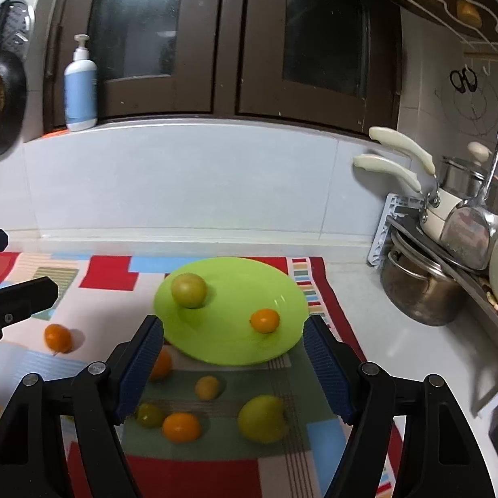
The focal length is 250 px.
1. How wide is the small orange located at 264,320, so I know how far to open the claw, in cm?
3.9 cm
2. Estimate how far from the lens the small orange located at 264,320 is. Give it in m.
0.304 m
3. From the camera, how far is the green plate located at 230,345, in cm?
29.3 cm
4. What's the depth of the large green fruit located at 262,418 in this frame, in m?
0.178 m
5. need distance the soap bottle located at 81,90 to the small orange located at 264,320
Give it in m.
0.469 m
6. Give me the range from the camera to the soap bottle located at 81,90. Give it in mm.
300 mm
